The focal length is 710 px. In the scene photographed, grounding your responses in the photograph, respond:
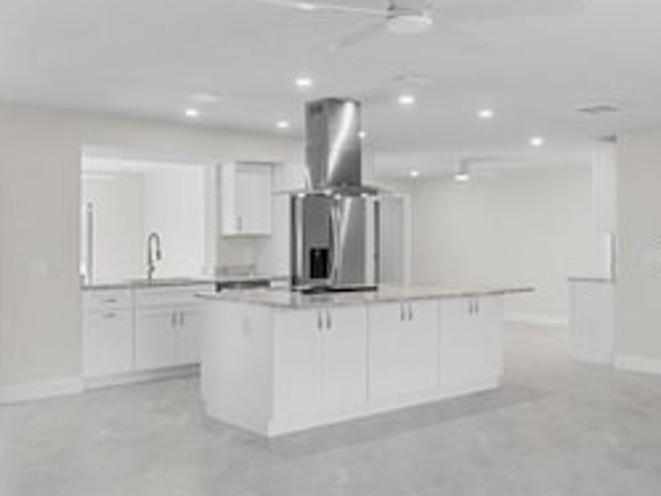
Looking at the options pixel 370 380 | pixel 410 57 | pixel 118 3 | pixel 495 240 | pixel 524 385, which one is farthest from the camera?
pixel 495 240

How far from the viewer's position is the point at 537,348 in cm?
878

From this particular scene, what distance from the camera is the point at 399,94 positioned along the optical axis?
5682mm

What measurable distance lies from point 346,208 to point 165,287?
8.15ft

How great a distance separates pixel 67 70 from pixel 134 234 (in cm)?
662

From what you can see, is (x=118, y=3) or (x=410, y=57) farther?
(x=410, y=57)

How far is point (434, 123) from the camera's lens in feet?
23.0

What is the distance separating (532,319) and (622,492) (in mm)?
7757

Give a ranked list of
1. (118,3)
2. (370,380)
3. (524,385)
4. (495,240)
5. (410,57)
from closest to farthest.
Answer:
(118,3), (410,57), (370,380), (524,385), (495,240)

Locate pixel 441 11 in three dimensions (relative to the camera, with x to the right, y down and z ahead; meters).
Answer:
(0.50, -1.02, 3.04)

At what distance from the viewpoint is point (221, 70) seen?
4.94 metres

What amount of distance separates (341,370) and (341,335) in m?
0.26

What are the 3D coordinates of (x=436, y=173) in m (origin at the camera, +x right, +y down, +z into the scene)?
(1.87, -1.26, 11.96)

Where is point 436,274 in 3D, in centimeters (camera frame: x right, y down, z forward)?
(200, 49, 1275)

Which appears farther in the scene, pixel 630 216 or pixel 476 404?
pixel 630 216

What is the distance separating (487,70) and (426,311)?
6.73 ft

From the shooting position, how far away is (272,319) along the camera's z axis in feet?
16.0

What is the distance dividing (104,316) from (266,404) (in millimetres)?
2576

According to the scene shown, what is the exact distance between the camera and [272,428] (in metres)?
4.89

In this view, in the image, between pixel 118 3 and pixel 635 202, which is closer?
pixel 118 3

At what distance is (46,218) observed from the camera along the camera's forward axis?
654 cm

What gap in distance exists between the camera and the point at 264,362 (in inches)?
196

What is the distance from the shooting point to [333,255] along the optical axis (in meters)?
5.78
